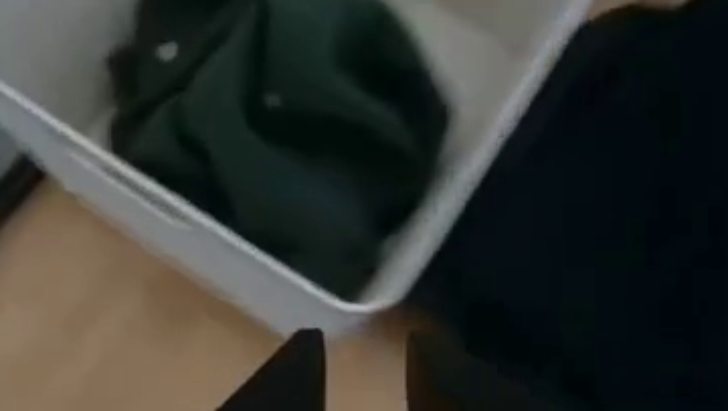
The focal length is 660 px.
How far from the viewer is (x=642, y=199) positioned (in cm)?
47.1

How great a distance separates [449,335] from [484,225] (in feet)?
0.26

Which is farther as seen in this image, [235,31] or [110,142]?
[110,142]

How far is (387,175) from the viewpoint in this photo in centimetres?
43.2

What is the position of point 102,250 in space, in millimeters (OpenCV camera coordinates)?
(-202, 34, 487)

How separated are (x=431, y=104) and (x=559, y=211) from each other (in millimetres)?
118

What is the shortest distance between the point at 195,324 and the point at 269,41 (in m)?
0.21

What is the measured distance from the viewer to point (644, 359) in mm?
448

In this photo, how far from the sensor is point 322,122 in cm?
41.8

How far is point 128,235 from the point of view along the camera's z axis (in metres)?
0.49

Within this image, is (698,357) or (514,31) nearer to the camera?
(698,357)

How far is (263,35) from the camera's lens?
418 mm

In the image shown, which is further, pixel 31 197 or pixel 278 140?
pixel 31 197

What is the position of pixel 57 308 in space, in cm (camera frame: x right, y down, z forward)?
(-22.8, 7.6, 46.4)

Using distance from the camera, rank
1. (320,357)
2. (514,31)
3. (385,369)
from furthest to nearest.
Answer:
(514,31) → (385,369) → (320,357)

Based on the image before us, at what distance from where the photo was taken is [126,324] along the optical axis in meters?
0.47

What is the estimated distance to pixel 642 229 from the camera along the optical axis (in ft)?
1.53

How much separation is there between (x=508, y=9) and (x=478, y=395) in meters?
0.52

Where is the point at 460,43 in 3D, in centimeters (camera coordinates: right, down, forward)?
(8.1, -13.9, 58.6)

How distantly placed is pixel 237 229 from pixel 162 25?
6.37 inches

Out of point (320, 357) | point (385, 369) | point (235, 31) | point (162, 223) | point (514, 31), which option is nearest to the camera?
point (320, 357)

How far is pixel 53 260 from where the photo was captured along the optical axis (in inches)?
18.78

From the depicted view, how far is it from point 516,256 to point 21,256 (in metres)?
0.36
